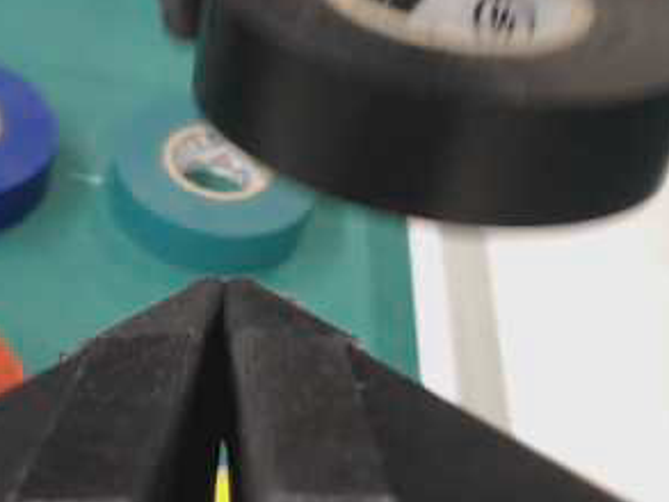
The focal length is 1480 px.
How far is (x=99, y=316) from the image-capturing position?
453 mm

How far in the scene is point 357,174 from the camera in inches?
6.06

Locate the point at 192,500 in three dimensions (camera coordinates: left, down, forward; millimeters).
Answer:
(9, 17, 99)

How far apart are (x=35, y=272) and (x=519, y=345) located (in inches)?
6.19

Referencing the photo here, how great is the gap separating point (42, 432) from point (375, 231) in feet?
1.424

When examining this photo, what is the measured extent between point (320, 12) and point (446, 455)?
0.089 m

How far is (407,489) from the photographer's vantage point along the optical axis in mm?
70

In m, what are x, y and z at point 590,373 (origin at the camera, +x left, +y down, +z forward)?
(-0.082, 0.039, 0.483)

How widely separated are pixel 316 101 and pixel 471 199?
0.061ft

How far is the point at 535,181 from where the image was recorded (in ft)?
0.495

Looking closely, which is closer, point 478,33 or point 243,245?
point 478,33

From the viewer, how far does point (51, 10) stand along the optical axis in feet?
1.848

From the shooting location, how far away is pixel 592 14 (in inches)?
6.52

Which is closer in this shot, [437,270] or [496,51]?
[496,51]

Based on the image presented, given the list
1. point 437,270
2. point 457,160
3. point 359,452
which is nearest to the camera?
point 359,452

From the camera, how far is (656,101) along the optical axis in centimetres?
15.3

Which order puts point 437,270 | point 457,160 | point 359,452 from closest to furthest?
1. point 359,452
2. point 457,160
3. point 437,270

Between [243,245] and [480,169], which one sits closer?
[480,169]

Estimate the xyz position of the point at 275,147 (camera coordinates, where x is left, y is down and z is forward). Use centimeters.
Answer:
(0.6, -1.1, 15.8)

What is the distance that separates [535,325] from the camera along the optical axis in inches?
19.40

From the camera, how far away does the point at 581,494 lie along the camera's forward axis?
0.072m

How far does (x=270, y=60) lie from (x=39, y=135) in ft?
1.104
